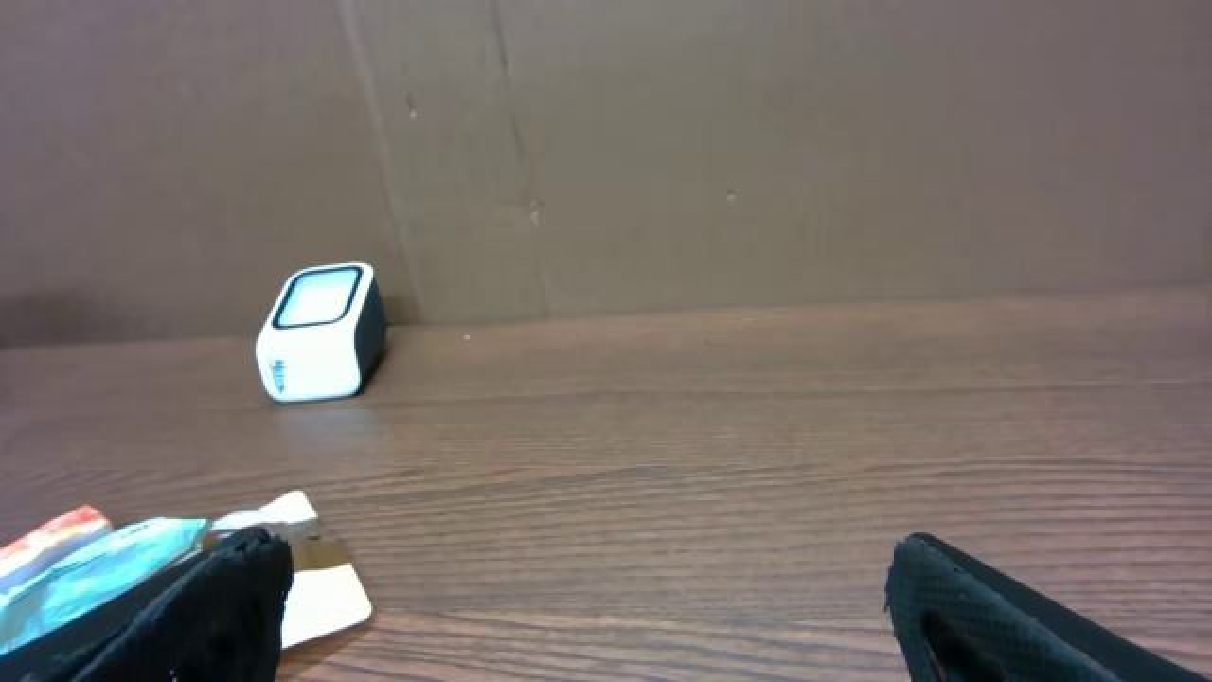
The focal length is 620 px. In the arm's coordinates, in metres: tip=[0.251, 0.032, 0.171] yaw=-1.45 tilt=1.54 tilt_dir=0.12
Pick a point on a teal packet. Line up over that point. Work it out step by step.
Teal packet: pixel (110, 565)
Going straight down, the gripper lands: below the image
Gap right in the image ≈ -0.271 m
Gap up in the image ≈ 0.157 m
Image right, in the arm's axes = (cos(yaw), sin(yaw)) = (cos(-1.45), sin(-1.45)) = (0.121, -0.993)
Image up, in the arm's axes = (-sin(yaw), cos(yaw)) = (0.993, 0.121)
Move = gap right × image right + gap up × image up = -0.271 × (0.121, -0.993) + 0.157 × (0.993, 0.121) = (0.123, 0.288) m
New position = tip + move = (0.251, 0.032) + (0.123, 0.288) = (0.374, 0.320) m
Length of the move = √(0.123² + 0.288²) = 0.313 m
Lined up already (within 0.02 m)? 0.313 ≥ 0.02, so no
